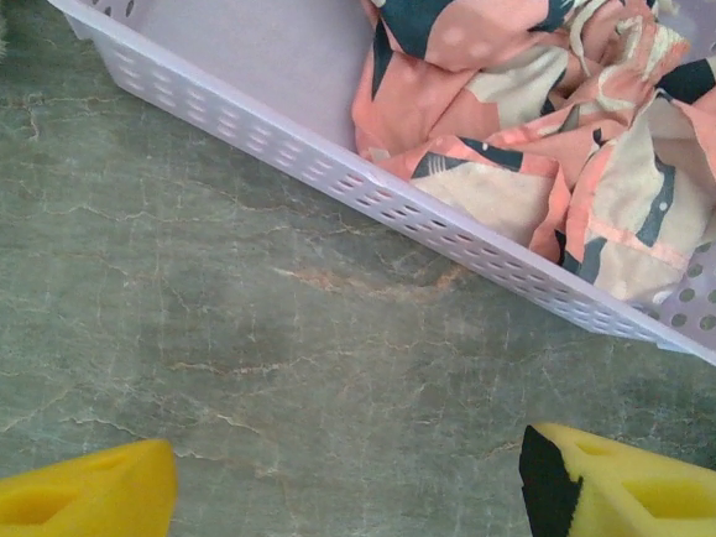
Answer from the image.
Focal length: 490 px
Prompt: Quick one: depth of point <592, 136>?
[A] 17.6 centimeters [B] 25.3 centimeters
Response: [B] 25.3 centimeters

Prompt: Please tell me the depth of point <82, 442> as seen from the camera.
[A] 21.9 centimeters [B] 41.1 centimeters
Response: [A] 21.9 centimeters

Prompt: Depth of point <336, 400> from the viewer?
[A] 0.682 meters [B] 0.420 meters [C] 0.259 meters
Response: [C] 0.259 meters

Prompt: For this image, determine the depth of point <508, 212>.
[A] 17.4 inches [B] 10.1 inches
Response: [B] 10.1 inches

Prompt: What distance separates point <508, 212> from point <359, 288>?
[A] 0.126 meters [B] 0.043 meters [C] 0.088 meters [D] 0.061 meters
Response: [C] 0.088 meters

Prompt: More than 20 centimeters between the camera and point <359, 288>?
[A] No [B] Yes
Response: [B] Yes

